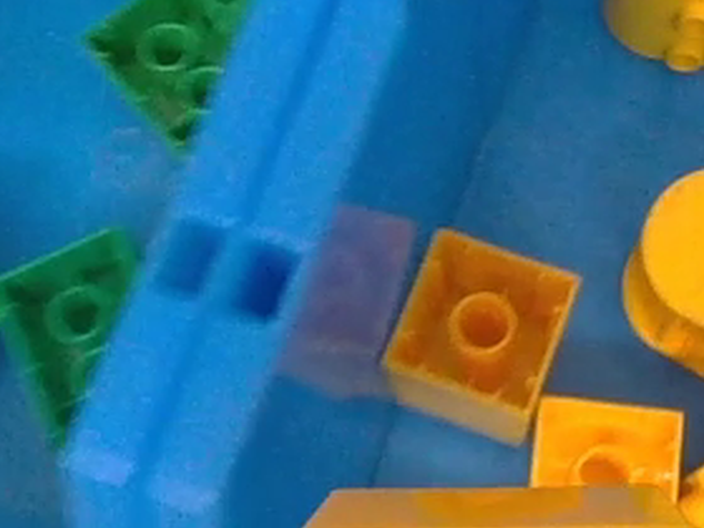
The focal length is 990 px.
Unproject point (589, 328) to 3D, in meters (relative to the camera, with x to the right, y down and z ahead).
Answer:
(0.059, 0.016, 0.239)

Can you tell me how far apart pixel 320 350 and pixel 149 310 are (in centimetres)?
2.9

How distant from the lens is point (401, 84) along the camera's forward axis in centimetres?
15.8

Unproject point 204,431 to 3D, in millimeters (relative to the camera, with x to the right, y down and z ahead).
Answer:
(-19, 22, 132)

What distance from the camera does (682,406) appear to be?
0.755 ft

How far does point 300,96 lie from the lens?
0.480ft

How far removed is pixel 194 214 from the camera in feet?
0.467

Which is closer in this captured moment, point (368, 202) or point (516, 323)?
point (368, 202)

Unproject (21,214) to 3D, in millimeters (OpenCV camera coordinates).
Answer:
(-84, -12, 269)

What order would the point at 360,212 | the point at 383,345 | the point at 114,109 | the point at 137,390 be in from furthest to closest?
the point at 114,109 → the point at 383,345 → the point at 360,212 → the point at 137,390

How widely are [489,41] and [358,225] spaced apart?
0.278ft

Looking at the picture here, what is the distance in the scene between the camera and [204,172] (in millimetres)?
144

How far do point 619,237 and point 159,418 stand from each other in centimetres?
14.9

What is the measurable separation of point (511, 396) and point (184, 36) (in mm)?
124

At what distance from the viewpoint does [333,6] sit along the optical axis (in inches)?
5.95

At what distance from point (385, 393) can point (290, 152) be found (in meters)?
0.086

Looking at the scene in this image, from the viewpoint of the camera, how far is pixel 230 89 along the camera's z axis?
0.148 meters

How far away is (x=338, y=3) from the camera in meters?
0.151

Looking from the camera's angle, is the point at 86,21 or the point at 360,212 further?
the point at 86,21

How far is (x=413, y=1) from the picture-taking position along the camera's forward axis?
15.3 cm

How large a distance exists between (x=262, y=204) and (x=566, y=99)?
0.143m

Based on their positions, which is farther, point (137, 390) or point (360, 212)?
point (360, 212)

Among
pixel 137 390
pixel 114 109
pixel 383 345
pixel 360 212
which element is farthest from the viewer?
pixel 114 109
